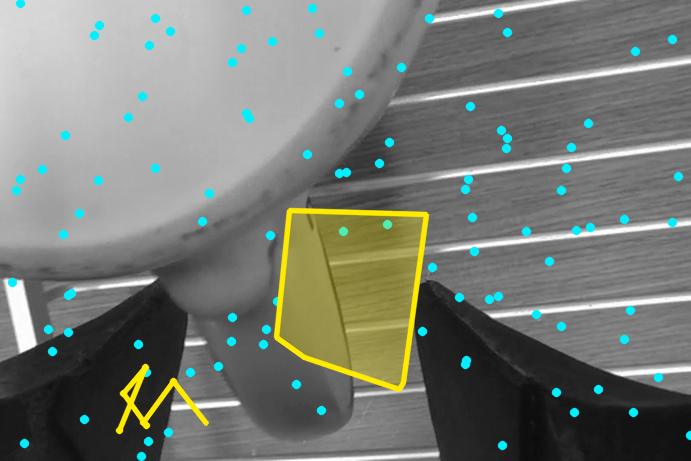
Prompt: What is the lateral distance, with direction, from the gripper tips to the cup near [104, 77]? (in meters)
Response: 0.022 m left

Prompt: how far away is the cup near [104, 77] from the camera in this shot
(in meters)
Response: 0.065 m

